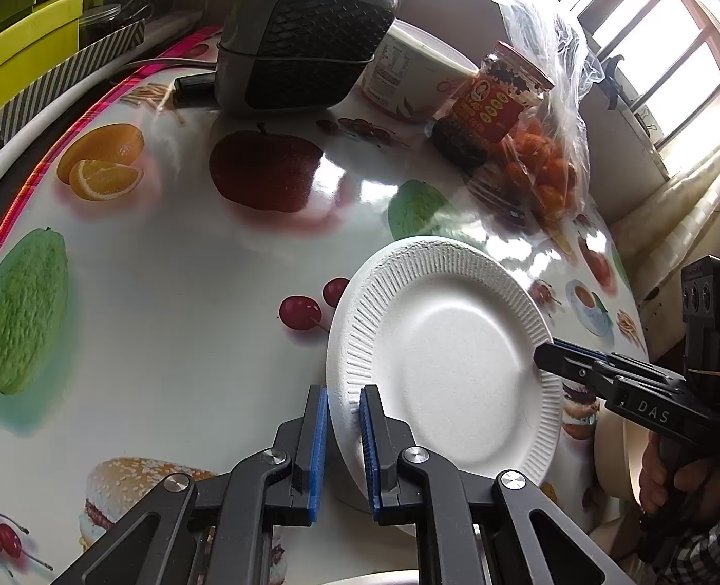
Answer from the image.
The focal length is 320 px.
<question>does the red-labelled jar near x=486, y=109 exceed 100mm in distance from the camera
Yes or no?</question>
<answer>yes</answer>
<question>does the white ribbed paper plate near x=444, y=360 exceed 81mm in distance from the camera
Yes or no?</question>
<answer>yes</answer>
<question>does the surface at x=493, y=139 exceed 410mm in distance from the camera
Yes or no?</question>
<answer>no</answer>
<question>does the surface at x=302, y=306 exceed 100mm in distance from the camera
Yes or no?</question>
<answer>yes</answer>
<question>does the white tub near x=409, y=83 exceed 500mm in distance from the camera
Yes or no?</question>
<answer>no</answer>
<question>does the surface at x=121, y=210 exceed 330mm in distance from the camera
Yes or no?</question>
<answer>no</answer>
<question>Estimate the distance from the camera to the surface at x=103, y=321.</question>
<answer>about 109mm</answer>
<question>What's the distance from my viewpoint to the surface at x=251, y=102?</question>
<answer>about 181mm</answer>
